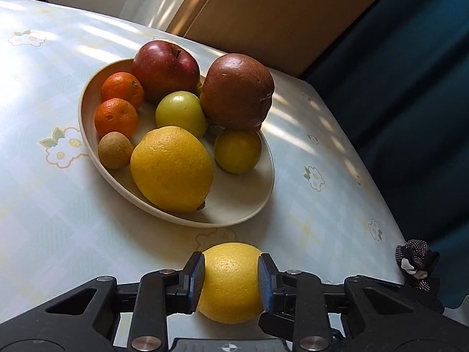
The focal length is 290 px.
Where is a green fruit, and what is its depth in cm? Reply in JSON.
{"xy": [181, 110], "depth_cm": 22.6}
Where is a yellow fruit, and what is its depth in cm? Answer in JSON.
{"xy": [230, 298], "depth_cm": 14.5}
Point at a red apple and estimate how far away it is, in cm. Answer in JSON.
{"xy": [164, 69], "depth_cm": 22.9}
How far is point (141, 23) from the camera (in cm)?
64.5
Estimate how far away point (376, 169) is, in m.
0.598
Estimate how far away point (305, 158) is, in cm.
40.3
